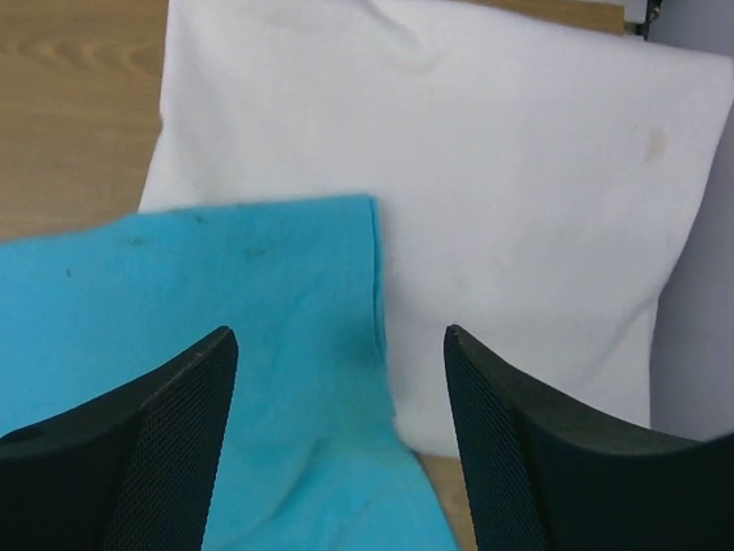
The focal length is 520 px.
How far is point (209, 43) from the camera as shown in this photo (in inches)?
8.83

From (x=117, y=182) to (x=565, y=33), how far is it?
242 millimetres

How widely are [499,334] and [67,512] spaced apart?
8.20 inches

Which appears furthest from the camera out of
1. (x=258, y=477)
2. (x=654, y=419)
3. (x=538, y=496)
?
(x=654, y=419)

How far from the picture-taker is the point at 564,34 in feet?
0.782

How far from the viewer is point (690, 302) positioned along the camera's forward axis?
0.280m

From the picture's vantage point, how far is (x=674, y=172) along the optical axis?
0.250 metres

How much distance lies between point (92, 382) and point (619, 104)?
305 mm

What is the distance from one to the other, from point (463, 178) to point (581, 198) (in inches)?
2.29

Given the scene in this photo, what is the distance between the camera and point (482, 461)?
0.343ft

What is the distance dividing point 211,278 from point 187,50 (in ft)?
0.333

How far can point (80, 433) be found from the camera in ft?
0.244

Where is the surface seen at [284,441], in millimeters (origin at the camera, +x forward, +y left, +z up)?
(231, 37, -75)

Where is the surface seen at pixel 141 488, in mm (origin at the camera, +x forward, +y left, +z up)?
(84, 37, -35)

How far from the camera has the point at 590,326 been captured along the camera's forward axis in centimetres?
25.6

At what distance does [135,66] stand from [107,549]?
274mm

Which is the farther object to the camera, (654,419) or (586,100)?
(654,419)

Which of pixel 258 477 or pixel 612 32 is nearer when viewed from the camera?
pixel 258 477

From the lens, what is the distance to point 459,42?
23.4cm

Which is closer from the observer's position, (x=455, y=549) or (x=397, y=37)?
(x=397, y=37)

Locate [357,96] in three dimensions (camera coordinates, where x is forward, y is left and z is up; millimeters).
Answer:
(235, 4, 83)

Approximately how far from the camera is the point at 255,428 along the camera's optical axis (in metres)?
0.232

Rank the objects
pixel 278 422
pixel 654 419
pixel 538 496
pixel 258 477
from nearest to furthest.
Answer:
pixel 538 496
pixel 278 422
pixel 258 477
pixel 654 419
